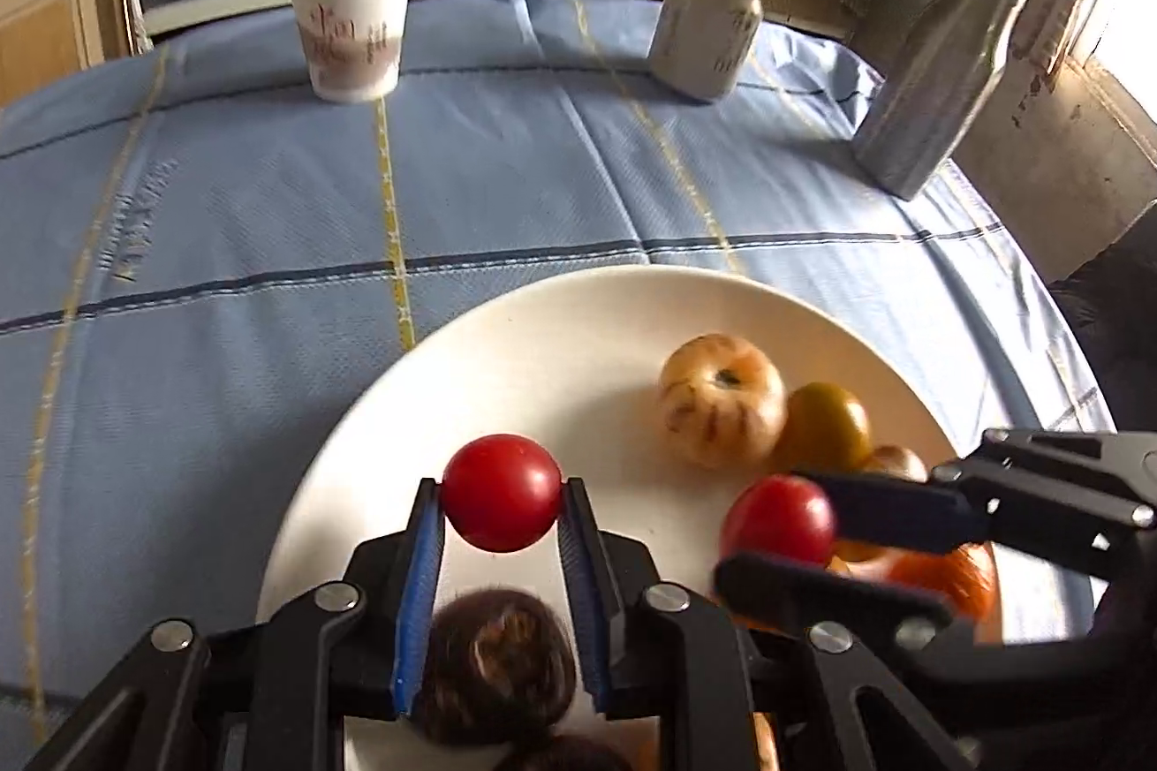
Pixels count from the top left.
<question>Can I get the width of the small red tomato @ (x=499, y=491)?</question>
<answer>25 mm</answer>
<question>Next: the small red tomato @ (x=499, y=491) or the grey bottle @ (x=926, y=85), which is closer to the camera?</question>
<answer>the small red tomato</answer>
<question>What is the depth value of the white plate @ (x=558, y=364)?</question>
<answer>177 mm</answer>
